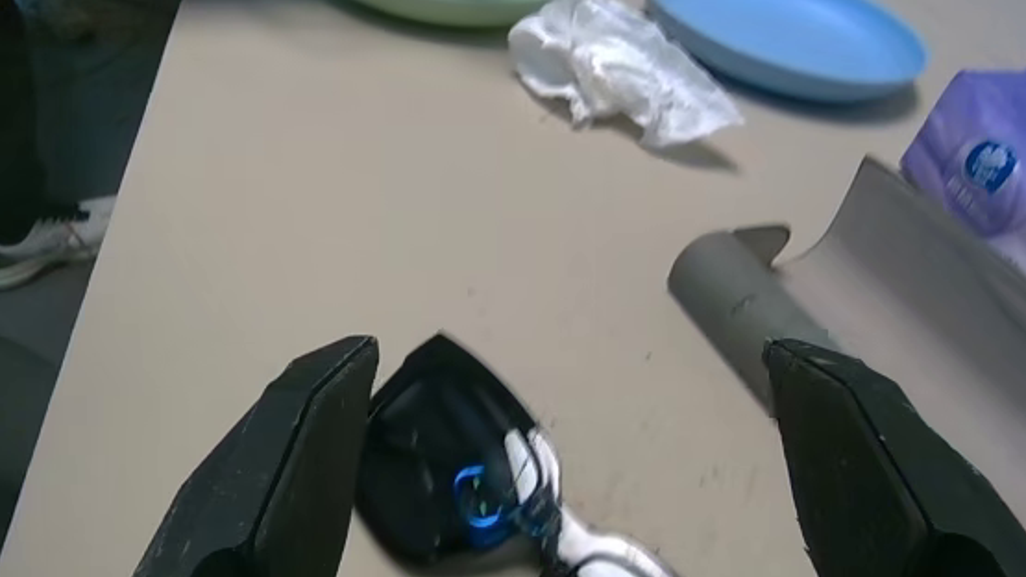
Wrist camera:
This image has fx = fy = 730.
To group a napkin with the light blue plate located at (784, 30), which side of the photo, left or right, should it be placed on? right
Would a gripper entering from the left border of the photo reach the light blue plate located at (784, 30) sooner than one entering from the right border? no
